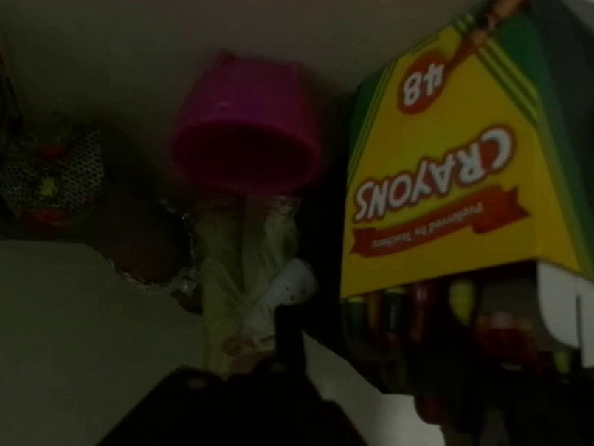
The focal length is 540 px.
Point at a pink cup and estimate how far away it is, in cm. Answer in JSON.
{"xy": [229, 140], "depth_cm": 21.7}
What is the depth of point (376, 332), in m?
0.176
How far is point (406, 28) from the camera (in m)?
0.176
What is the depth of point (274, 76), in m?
0.192
